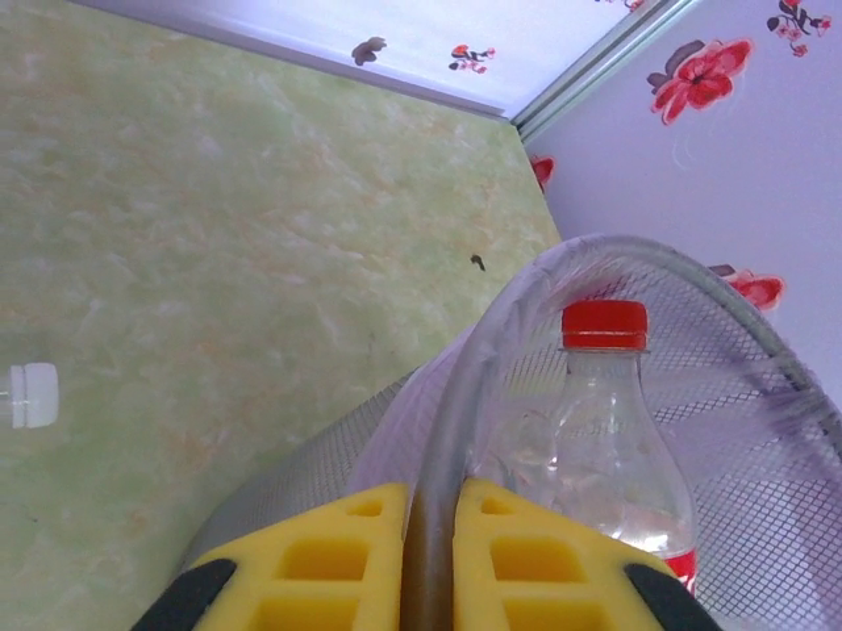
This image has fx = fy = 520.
Query: Which half of the photo could be discarded by mistake without losing the bottle at [612, 434], right or left?
Result: left
Query: If the photo were rotated a quarter turn clockwise, would the bottle at [612, 434] end up nearer the top or bottom?
Result: bottom
